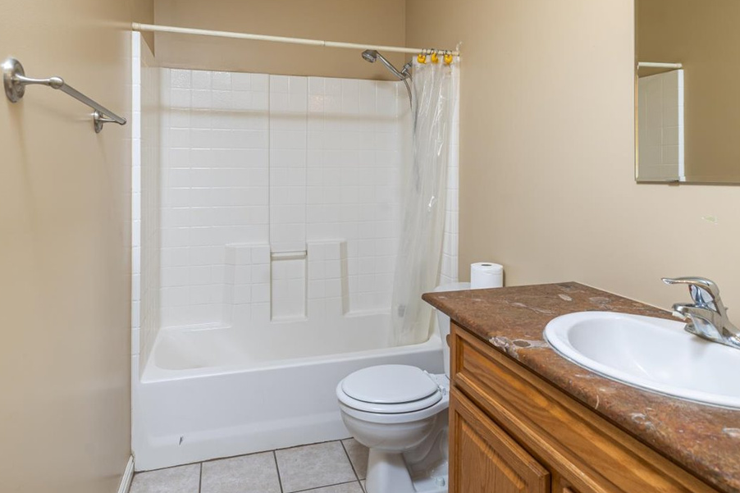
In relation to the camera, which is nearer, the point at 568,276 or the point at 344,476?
the point at 568,276

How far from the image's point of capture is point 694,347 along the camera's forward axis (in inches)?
37.0

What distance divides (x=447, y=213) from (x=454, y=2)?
1.05 m

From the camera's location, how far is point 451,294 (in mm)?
1326

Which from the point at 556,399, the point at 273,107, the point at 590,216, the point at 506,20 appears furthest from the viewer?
the point at 273,107

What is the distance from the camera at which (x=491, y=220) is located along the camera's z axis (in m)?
2.00

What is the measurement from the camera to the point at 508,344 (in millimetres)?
946

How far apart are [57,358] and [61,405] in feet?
0.43

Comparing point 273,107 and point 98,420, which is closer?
point 98,420

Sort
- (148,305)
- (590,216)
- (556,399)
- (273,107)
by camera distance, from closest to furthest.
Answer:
(556,399) → (590,216) → (148,305) → (273,107)

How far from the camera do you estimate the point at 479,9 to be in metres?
2.03

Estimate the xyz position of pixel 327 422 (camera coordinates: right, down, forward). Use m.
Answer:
(-0.20, 0.82, 2.14)

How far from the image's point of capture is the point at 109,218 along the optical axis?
1633 millimetres

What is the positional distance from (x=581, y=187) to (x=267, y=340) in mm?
1942

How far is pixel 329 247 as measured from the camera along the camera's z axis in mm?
2841

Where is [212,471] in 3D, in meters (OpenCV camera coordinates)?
(-0.67, 0.95, 1.95)

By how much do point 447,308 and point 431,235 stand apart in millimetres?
1129

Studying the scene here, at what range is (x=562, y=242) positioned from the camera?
157 centimetres

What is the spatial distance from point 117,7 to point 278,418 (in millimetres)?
1795

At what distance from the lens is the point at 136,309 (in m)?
1.95

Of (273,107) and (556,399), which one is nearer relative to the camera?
(556,399)

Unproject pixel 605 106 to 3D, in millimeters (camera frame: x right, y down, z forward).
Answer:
(701, -417, 1369)

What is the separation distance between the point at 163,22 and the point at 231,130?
26.9 inches
